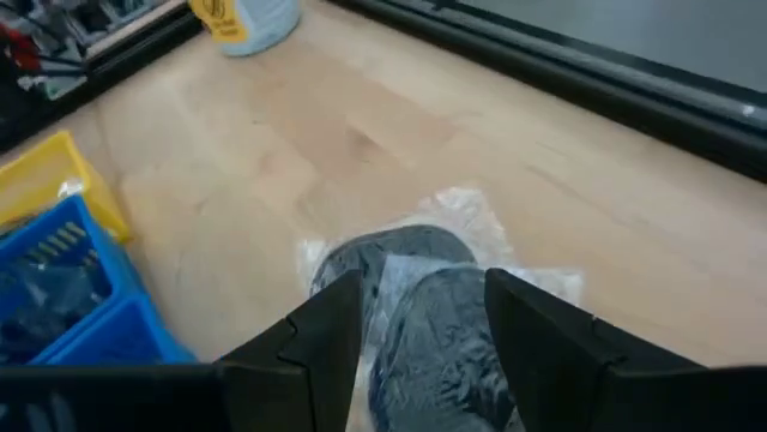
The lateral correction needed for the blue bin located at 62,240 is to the left.
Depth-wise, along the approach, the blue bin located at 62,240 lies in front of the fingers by 14.3 cm.
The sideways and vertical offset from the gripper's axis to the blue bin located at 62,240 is 23.1 cm to the left and 5.0 cm down.
